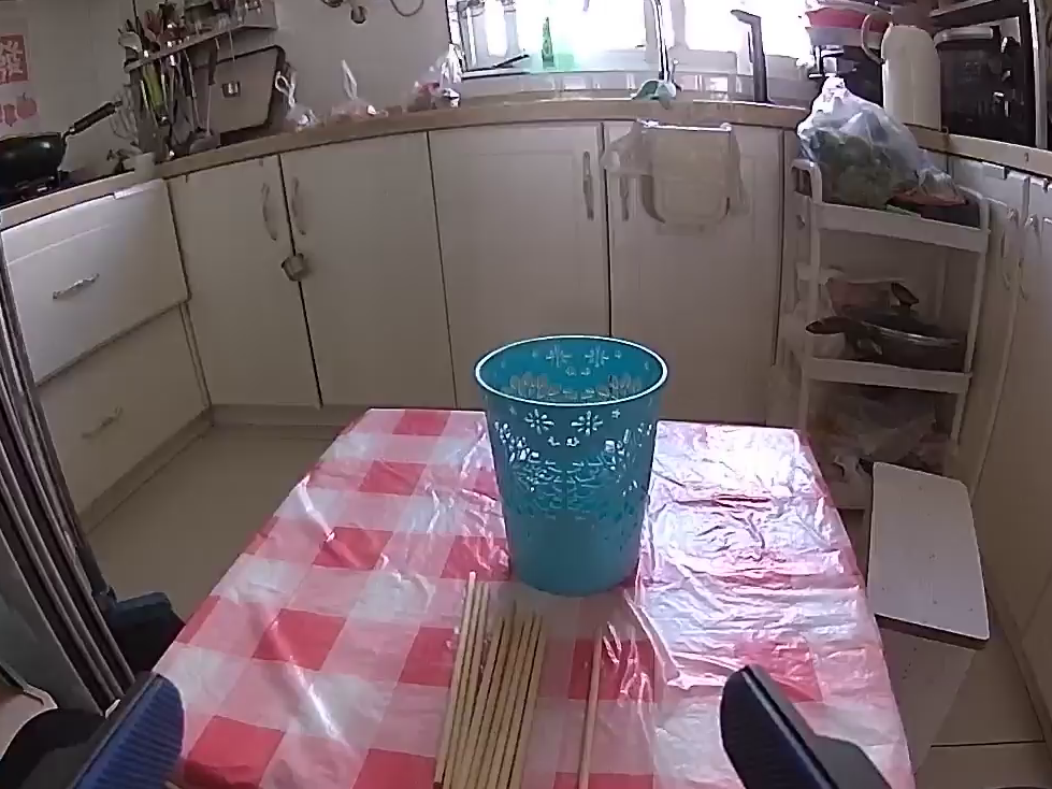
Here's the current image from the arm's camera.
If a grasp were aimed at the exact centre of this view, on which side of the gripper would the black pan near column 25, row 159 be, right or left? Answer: left
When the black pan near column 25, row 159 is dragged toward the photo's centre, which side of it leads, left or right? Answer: right
